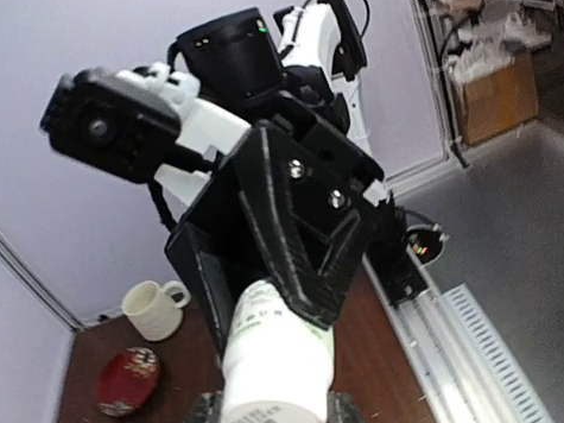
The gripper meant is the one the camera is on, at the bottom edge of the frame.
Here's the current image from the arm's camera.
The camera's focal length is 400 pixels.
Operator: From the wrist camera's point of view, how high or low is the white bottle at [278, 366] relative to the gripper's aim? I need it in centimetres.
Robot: Relative to where the jaws point in the wrist view, the white bottle at [278, 366] is 2.0 centimeters up.
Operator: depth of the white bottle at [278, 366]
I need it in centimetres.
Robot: The camera is separated from the white bottle at [278, 366] by 8.4 centimeters.
